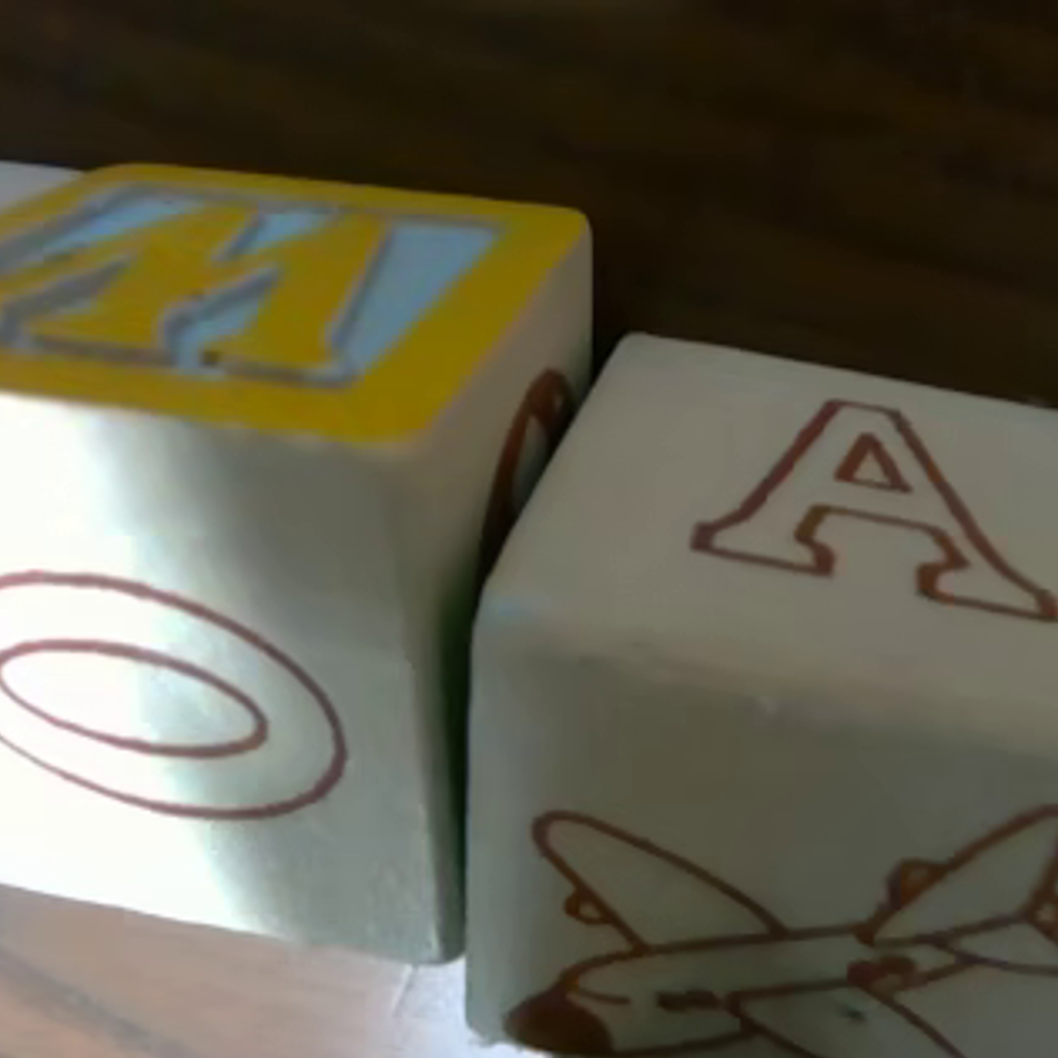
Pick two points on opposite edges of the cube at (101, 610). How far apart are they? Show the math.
Real size: about 4.0 cm
Opposite edges: (52, 893), (180, 167)
Apparent size = sqrt((180 - 52)^2 + (893 - 167)^2) = 737 px
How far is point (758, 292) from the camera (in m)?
0.062
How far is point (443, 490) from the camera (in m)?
0.043
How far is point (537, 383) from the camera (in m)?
0.054
